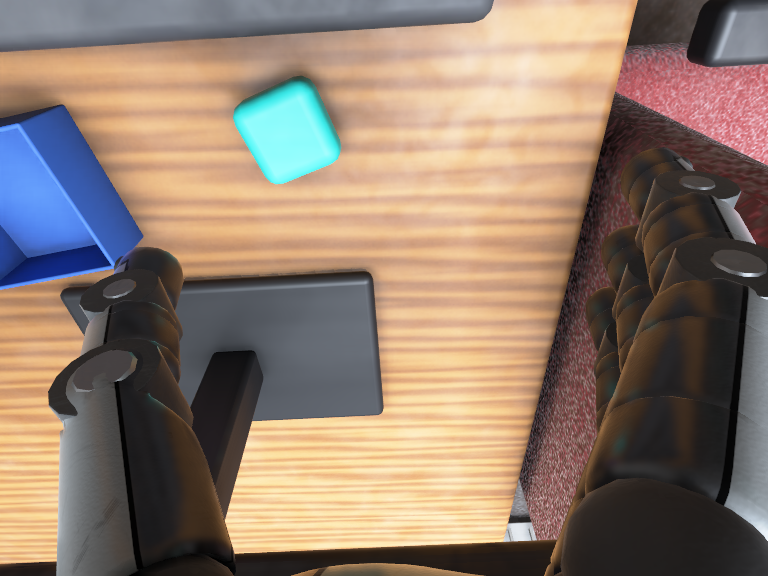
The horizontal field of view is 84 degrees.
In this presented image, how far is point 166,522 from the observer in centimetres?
6.3

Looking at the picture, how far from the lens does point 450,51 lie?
0.861 feet

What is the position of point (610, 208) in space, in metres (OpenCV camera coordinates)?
(0.168, -0.059, 0.318)

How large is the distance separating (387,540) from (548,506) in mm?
277

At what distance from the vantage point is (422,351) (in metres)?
0.413

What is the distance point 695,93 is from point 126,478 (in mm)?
653

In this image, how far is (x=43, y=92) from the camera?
0.272 m

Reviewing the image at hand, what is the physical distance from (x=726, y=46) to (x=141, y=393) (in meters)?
0.479

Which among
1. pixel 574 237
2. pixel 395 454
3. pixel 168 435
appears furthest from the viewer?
pixel 395 454

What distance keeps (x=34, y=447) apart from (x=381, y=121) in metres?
0.539

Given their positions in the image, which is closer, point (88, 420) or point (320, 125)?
point (88, 420)

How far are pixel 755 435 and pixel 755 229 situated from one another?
0.709 ft

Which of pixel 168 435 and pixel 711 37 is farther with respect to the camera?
pixel 711 37

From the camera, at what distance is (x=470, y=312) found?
1.265 feet

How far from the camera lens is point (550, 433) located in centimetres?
46.8

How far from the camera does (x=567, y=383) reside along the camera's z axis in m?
0.414

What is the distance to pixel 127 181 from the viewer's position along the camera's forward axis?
307mm

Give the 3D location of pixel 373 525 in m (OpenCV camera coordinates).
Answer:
(-0.015, 0.344, 0.619)

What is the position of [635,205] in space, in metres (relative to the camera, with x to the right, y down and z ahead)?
(0.063, -0.021, 0.107)

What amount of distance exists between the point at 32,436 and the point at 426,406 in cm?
44.3

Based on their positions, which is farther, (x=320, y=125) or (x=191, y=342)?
(x=191, y=342)

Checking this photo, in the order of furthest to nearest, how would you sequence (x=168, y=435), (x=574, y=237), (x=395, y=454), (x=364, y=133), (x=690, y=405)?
1. (x=395, y=454)
2. (x=574, y=237)
3. (x=364, y=133)
4. (x=168, y=435)
5. (x=690, y=405)

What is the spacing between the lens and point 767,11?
1.111 feet
